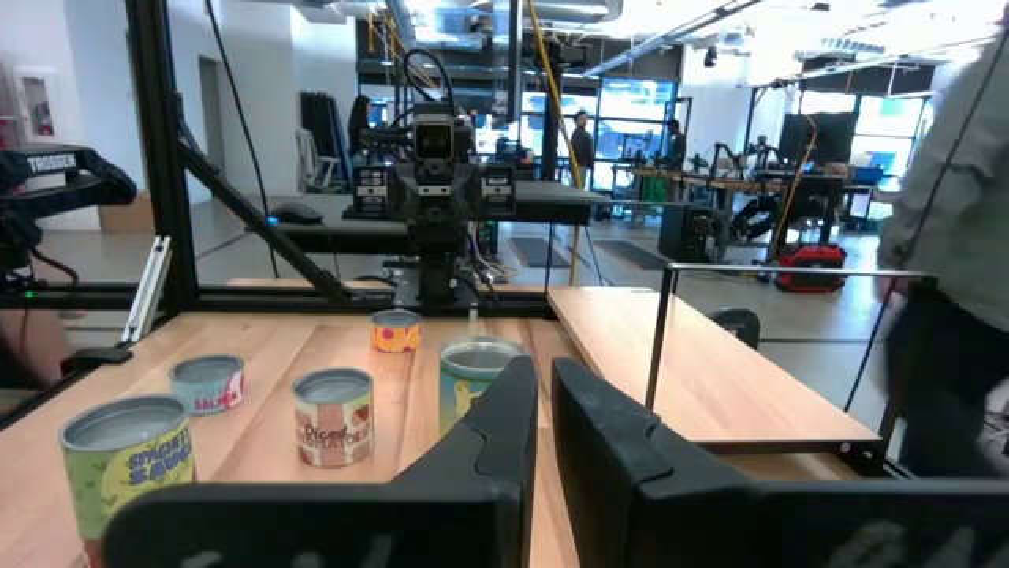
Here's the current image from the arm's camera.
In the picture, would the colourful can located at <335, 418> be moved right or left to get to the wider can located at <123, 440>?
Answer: Left.
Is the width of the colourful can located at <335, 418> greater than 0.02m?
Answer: Yes.
